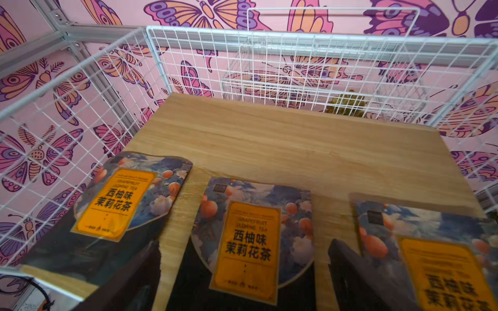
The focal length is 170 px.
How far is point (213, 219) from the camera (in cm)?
12.2
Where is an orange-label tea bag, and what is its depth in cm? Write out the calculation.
Position in the image: (246, 274)
Opposite edges: (220, 243), (278, 257)
Apparent span = sqrt((278 - 220)^2 + (257 - 243)^2) = 60 px
True span ≈ 3.7 cm
Depth = focal length * true span / apparent span = 170 * 3.7 / 60 = 10.5 cm
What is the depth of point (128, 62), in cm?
52.0
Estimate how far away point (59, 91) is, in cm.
49.9
